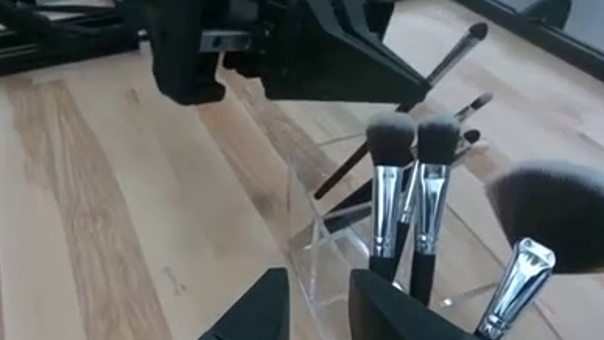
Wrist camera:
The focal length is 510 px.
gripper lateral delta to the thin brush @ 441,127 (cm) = 6.9 to the right
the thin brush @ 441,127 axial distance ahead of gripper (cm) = 14.0
